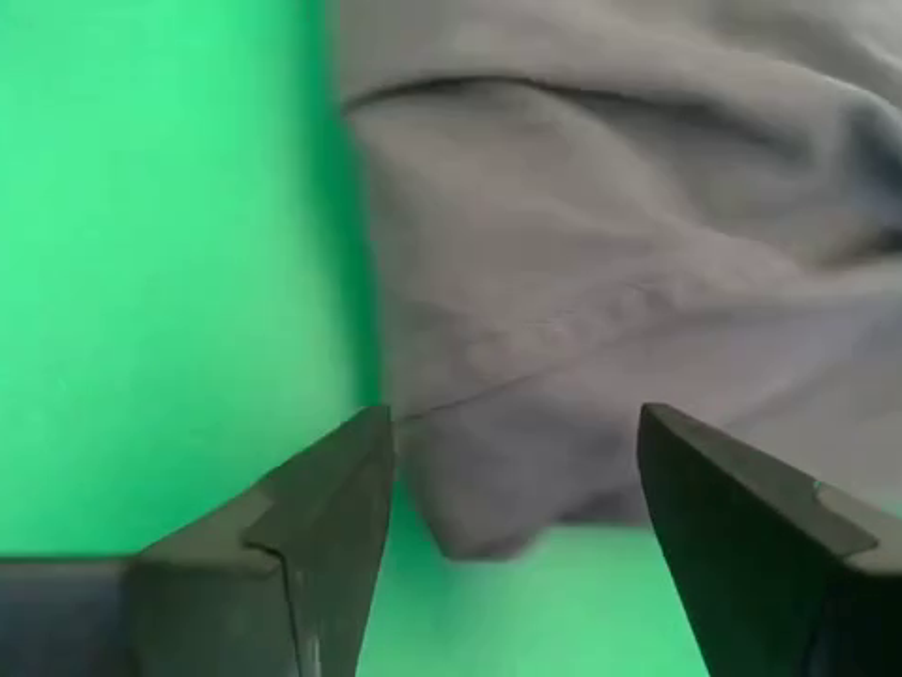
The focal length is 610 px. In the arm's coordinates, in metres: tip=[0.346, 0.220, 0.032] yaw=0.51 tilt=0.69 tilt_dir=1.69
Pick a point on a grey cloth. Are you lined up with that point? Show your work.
Grey cloth: at (716, 204)
Where the gripper would land, going straight down: (503, 444)
Gap right in the image ≈ 0.043 m
Gap up in the image ≈ 0.050 m
Image right, in the arm's axes = (cos(yaw), sin(yaw)) = (cos(0.51), sin(0.51)) = (0.873, 0.488)
Image up, in the arm's axes = (-sin(yaw), cos(yaw)) = (-0.488, 0.873)
Move = gap right × image right + gap up × image up = 0.043 × (0.873, 0.488) + 0.050 × (-0.488, 0.873) = (0.013, 0.065) m
Target = tip + move = (0.346, 0.220) + (0.013, 0.065) = (0.359, 0.285) m
Distance to move = √(0.013² + 0.065²) = 0.066 m
Lined up (within 0.02 m)? 0.066 ≥ 0.02, so no
